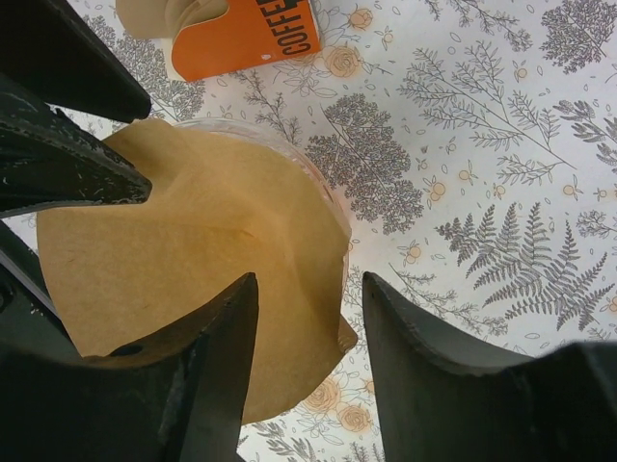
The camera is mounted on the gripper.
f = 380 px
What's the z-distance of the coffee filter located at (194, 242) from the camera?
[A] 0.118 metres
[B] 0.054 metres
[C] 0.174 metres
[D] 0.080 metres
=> C
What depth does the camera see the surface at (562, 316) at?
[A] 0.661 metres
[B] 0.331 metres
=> B
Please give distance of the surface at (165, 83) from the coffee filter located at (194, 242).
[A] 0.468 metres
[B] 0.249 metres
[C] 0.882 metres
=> B
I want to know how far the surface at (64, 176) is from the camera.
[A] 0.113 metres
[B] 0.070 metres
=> A
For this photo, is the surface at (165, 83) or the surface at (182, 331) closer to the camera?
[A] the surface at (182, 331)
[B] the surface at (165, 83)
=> A
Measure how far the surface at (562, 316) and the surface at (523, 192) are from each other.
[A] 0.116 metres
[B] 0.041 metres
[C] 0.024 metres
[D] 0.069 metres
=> A
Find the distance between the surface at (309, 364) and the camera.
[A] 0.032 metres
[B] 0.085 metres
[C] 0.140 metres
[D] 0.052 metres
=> C
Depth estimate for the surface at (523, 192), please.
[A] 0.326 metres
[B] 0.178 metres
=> A
